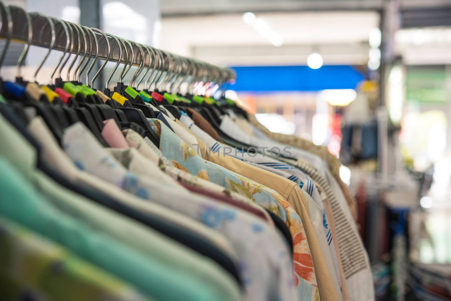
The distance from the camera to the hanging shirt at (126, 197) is 24.4 in.
